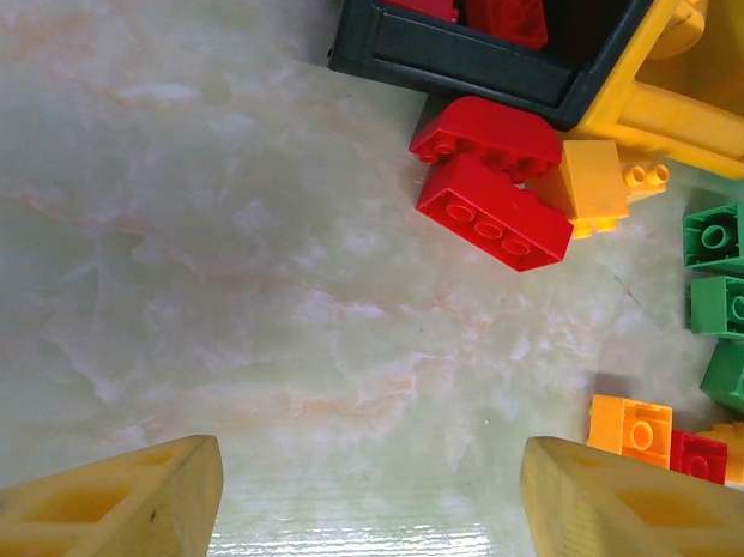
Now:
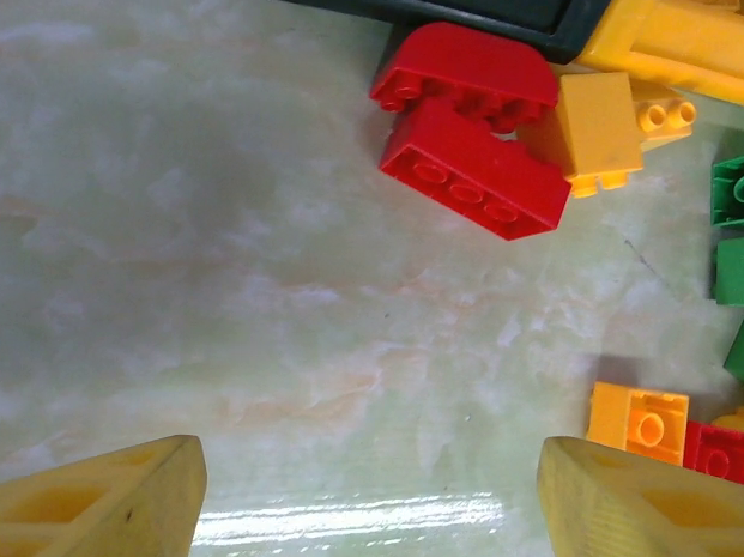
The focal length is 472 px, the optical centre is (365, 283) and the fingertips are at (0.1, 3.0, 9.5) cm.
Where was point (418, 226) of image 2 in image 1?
[447, 257]
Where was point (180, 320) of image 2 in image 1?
[253, 326]
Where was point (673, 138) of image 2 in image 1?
[652, 193]
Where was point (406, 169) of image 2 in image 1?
[440, 209]
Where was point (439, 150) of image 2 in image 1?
[470, 194]
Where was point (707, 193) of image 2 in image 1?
[680, 240]
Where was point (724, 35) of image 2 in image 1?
[689, 115]
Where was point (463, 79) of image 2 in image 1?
[488, 140]
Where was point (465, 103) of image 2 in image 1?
[489, 159]
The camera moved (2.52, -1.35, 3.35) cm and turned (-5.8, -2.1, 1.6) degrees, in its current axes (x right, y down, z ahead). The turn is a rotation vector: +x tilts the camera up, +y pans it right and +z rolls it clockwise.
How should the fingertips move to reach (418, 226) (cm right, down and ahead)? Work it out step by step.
Match in image 1: (447, 257)
Lens distortion: small
With the camera's turn undone = (447, 257) rotated by (5.8, 2.1, -1.6) degrees = (465, 206)
Disparity in x = 465 − 418 = 47 px
Pixels from centre = 465 − 365 = 100 px
Depth = (focal length × move right − pixels from centre × move ahead) ÷ disparity = (472 × 2.52 − 100 × 3.35) ÷ 47 = (1189.44 − 335) ÷ 47 = 854.44 ÷ 47 = 18.2 cm
Right of the camera = (x − centre x) × depth ÷ focal length = (418 − 365) × 18.2 ÷ 472 = 2.0 cm
Down from the camera = (y − centre y) × depth ÷ focal length = (226 − 283) × 18.2 ÷ 472 = -2.2 cm
Offset = (right, down, depth) − fingertips = (2.0, -2.2, 18.2) − (0.1, 3.0, 9.5) = (1.9, -5.2, 8.7) cm
Is that point where the fingertips would close? no
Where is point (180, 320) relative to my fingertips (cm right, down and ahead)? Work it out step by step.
Match in image 1: (253, 326)
Lens distortion: small
With the camera's turn undone = (253, 326) rotated by (5.8, 2.1, -1.6) degrees = (272, 281)
Disparity in x = 272 − 180 = 92 px
Pixels from centre = 272 − 365 = -93 px
Depth = (focal length × move right − pixels from centre × move ahead) ÷ disparity = (472 × 2.52 − (-93) × 3.35) ÷ 92 = (1189.44 − (-311.55)) ÷ 92 = 1500.99 ÷ 92 = 16.3 cm
Right of the camera = (x − centre x) × depth ÷ focal length = (180 − 365) × 16.3 ÷ 472 = -6.4 cm
Down from the camera = (y − centre y) × depth ÷ focal length = (320 − 283) × 16.3 ÷ 472 = 1.3 cm
Offset = (right, down, depth) − fingertips = (-6.4, 1.3, 16.3) − (0.1, 3.0, 9.5) = (-6.5, -1.7, 6.8) cm
Is that point where the fingertips would close? no
